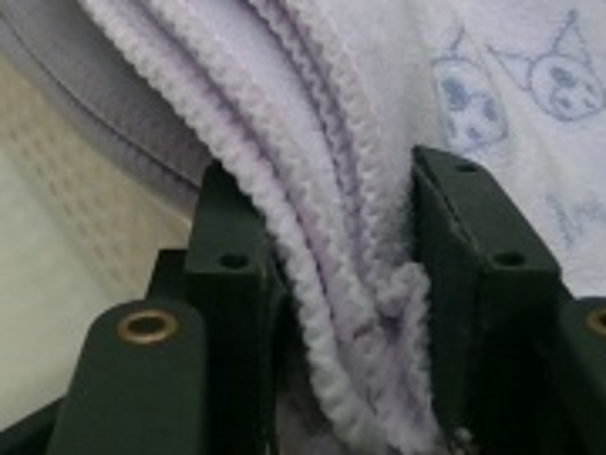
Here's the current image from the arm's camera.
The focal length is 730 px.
Operator: How far does the camera sit from the spot at pixel (55, 271)? I need it in inches. Tell me briefly.
Robot: Close to 13.0 in.
Operator: The spot at pixel (277, 301) — depth? I need it in inches. Tell me briefly.
Robot: About 3.4 in.
Operator: How far off is the spot at pixel (156, 362) from whoever took this picture? I need it in inches. Tell me briefly.
Robot: Depth: 2.6 in.
Operator: ok so the spot at pixel (159, 338) and the spot at pixel (21, 102), which one is further away from the camera in this shot
Tell me briefly.
Robot: My answer is the spot at pixel (21, 102).
Operator: Distance of the spot at pixel (55, 271) relative to the spot at pixel (159, 338)? I need it in inches. Tell me briefly.
Robot: That's roughly 11.1 in.
Operator: Which is farther out, the spot at pixel (489, 439) or the spot at pixel (112, 176)? Tell me briefly.
Robot: Probably the spot at pixel (112, 176).
Operator: Judging from the image, how far is the spot at pixel (277, 301) from the spot at pixel (21, 102)? I need it in inches. Tell me briefly.
Robot: Somewhere around 11.2 in.
